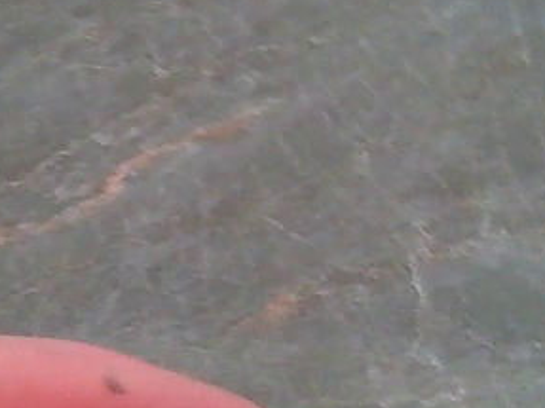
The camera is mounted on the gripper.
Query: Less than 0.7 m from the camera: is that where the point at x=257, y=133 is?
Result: yes
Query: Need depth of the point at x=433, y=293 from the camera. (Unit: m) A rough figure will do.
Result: 0.32 m
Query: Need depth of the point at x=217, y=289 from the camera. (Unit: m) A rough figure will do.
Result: 0.35 m
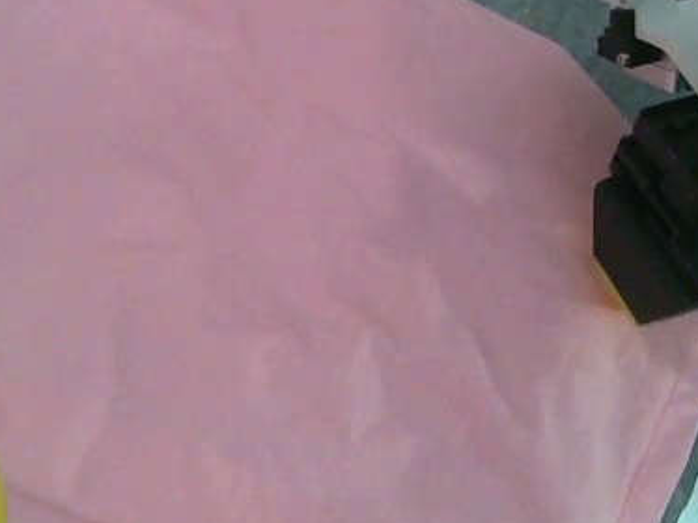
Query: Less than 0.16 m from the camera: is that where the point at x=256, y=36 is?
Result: no
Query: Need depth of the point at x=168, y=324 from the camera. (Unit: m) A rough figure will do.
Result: 0.31 m
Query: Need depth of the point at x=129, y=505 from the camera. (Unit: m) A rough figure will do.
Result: 0.29 m
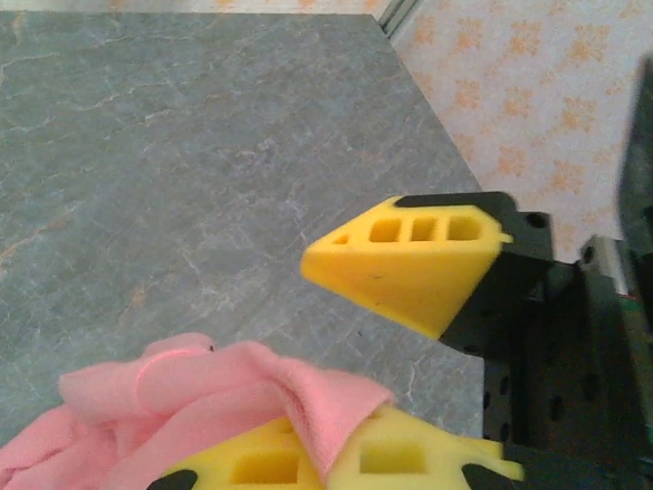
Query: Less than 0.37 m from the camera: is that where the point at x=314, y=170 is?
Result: no
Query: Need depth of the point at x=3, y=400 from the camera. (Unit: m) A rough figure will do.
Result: 0.33 m
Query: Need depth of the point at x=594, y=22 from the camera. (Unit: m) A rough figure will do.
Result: 0.60 m
